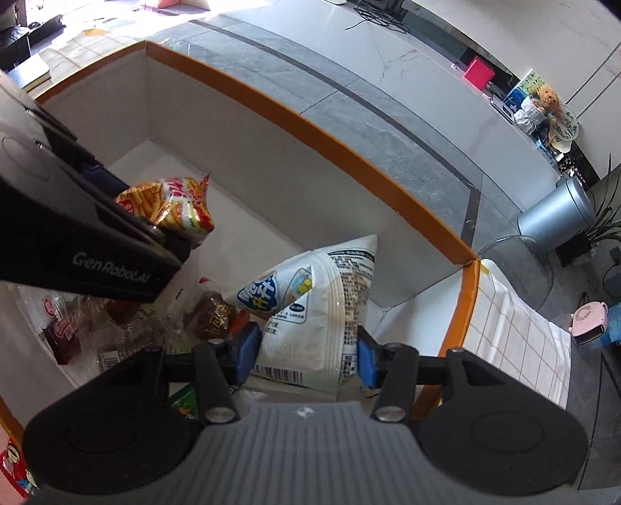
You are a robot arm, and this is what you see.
Which has the larger depth value, pixel column 302, row 50 or pixel column 123, row 248?
Pixel column 302, row 50.
the depth at pixel column 432, row 121? No need to be exact. Write numbers in words.
Forty-seven inches.
nearer the camera? pixel column 290, row 368 or pixel column 538, row 240
Pixel column 290, row 368.
Verify: pixel column 144, row 439 has smaller depth from the camera than pixel column 269, row 375. (Y/N)
Y.
Length of the straight line joining pixel column 123, row 248 and pixel column 290, row 368? No need to be exact. Write numbers in words.
Three inches.
